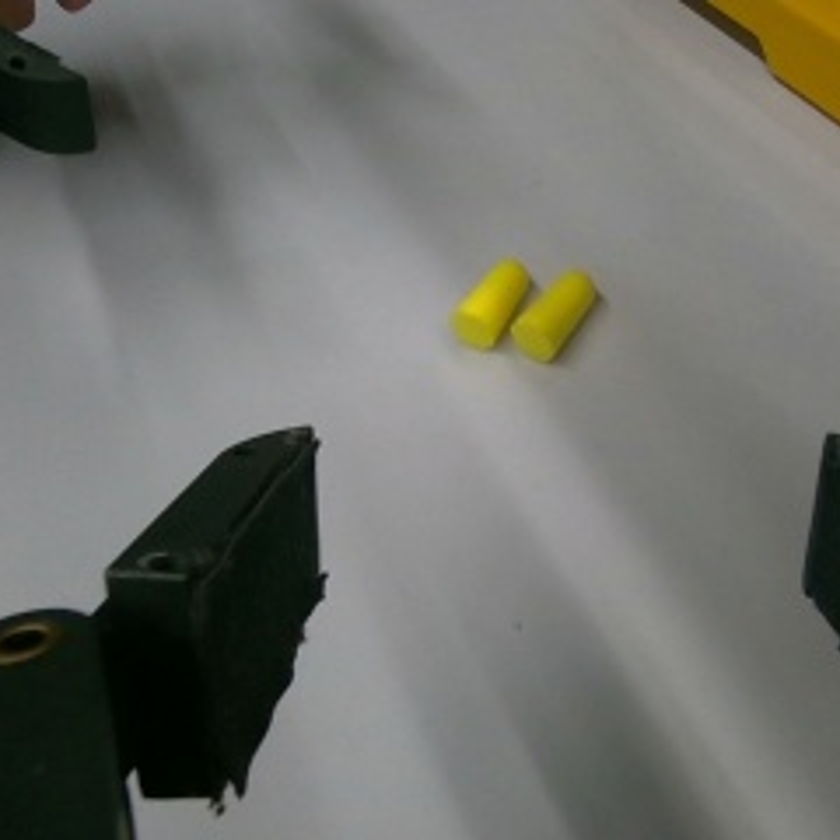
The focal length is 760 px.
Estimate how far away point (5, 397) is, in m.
0.210
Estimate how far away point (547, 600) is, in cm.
15.6
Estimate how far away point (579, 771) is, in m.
0.138
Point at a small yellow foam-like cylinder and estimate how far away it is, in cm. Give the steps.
Position in the image: (488, 306)
Endpoints: (461, 338), (527, 271)
Size in pixels = √((527 - 461)² + (338 - 271)²) = 94 px
Physical size ≈ 2.5 cm
Distance = focal length · physical size / size in pixels = 760 · 2.5 / 94 = 20.2 cm
